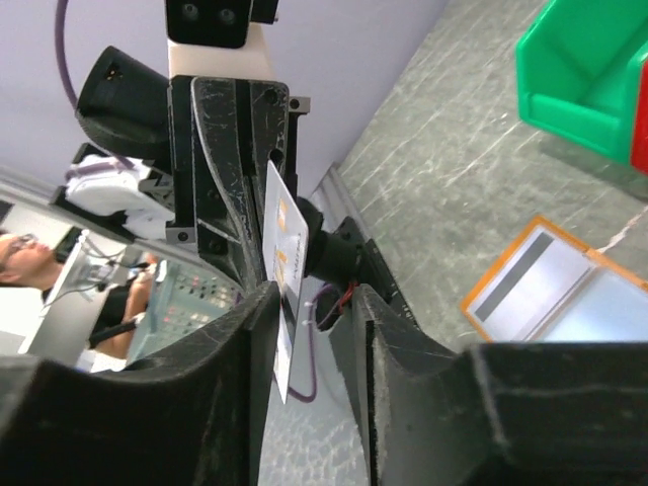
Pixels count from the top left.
Tell me the distance between the camera and the spot at pixel column 17, row 164. Answer: 641 millimeters
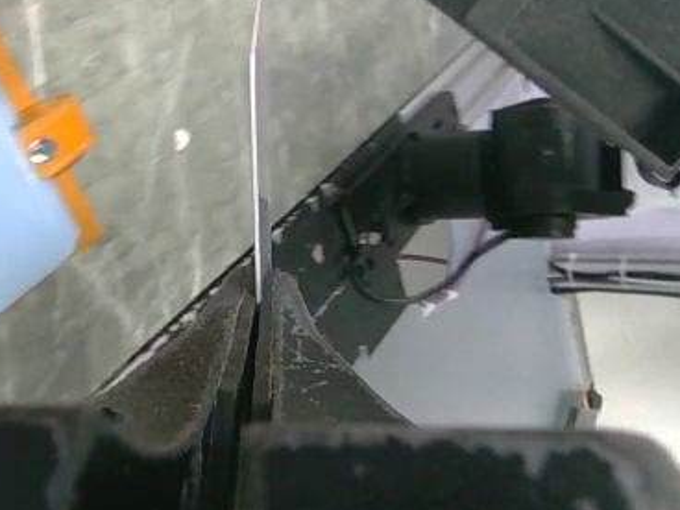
Tell me the distance between the camera and the spot at pixel column 145, row 248. Answer: 333 millimeters
